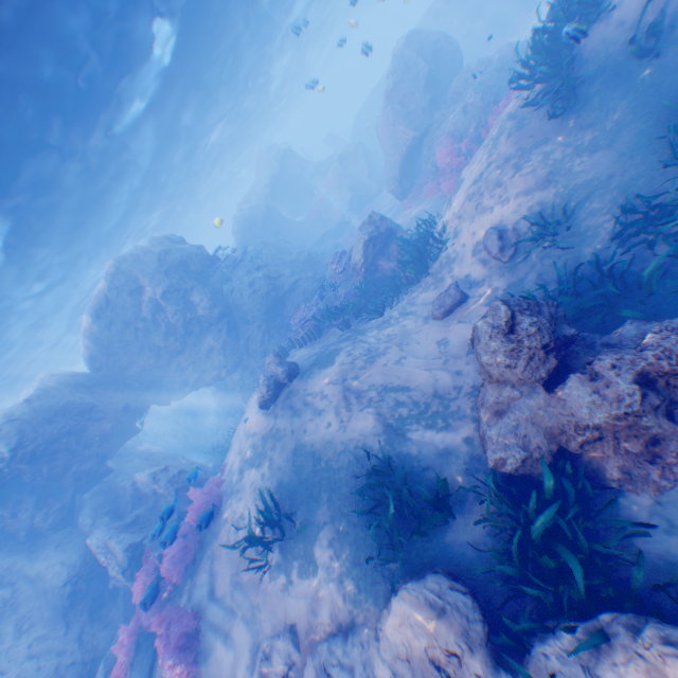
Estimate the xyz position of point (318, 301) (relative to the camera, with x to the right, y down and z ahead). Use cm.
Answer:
(-92, -168, 1512)

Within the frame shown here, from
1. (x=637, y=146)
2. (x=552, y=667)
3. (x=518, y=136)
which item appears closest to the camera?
(x=552, y=667)

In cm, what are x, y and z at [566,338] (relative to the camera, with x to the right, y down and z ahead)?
(365, -1, 544)

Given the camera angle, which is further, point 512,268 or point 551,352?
point 512,268

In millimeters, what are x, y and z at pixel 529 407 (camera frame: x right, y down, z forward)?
(2927, 1052, 5219)

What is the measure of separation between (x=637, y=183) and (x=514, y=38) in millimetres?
26351

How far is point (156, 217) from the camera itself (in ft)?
88.4

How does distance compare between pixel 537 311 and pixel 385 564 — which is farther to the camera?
pixel 385 564

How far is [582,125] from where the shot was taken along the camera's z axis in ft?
27.6

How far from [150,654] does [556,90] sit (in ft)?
55.7

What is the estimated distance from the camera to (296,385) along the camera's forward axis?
35.7 feet

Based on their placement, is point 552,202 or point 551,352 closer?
point 551,352

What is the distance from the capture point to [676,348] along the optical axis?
4070mm

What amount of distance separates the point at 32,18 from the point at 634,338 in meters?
14.5

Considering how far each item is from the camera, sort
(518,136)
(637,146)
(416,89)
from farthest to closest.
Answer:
(416,89), (518,136), (637,146)

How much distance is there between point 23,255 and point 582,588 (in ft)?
66.7

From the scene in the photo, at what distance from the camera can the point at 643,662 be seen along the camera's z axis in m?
3.25

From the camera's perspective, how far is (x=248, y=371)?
17.8 m

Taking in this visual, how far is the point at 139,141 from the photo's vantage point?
1655cm

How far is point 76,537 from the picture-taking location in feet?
38.4

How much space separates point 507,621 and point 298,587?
4.27 m

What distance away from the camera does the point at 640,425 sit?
4.27 meters

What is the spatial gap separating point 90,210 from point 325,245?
13.3 m
